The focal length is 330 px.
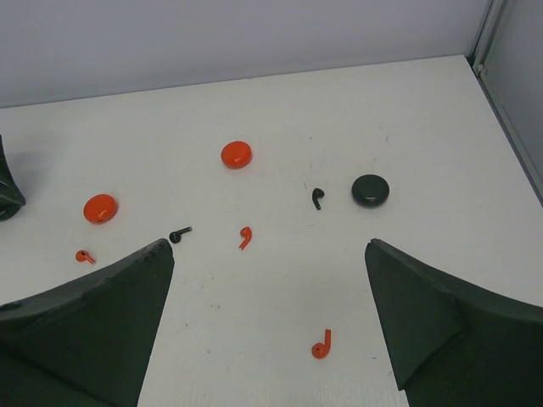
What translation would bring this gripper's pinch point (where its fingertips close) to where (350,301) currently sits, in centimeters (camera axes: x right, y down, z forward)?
(9.0, 9.1, 22.4)

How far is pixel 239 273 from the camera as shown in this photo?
1.365ft

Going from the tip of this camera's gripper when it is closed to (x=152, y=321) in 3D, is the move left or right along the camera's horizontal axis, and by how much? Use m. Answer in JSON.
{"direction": "left", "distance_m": 0.044}

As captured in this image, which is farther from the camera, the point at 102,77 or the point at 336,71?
the point at 102,77

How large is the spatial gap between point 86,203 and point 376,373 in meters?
0.463

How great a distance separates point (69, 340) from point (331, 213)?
0.393m

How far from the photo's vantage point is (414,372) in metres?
0.100

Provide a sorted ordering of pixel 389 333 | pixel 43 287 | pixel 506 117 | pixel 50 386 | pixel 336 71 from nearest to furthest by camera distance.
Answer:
pixel 50 386, pixel 389 333, pixel 43 287, pixel 506 117, pixel 336 71

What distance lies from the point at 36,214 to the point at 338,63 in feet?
1.996

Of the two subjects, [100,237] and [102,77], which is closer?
[100,237]

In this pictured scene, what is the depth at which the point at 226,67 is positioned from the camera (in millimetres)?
670

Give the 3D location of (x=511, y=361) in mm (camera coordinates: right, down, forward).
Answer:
(44, 29, 60)

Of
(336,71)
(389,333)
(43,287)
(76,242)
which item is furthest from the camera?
(336,71)

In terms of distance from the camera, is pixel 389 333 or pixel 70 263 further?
pixel 70 263

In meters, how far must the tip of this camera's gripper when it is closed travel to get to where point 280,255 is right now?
0.276

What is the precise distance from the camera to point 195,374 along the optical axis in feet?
1.166

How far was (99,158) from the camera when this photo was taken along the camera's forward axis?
0.592m

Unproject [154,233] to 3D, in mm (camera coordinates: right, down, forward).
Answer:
(-170, 40, 474)

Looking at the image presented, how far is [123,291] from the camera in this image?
100mm

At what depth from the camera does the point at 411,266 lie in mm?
106

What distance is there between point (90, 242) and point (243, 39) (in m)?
0.447

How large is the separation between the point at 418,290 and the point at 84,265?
1.580ft

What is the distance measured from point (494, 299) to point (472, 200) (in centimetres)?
39.7

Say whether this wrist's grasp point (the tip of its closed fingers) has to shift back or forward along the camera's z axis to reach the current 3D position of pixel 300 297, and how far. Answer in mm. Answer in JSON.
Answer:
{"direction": "forward", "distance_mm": 237}

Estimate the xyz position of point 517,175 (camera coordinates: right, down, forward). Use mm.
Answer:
(323, -39, 430)

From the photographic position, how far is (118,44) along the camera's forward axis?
643mm

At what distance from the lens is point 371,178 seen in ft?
1.466
